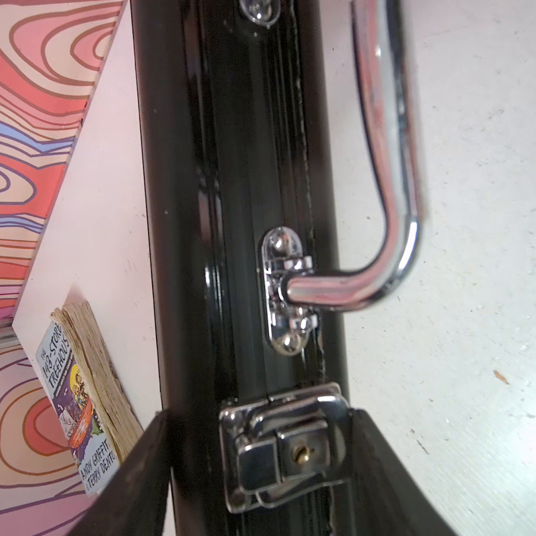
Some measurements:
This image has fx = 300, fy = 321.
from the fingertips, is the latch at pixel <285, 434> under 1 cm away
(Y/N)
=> N
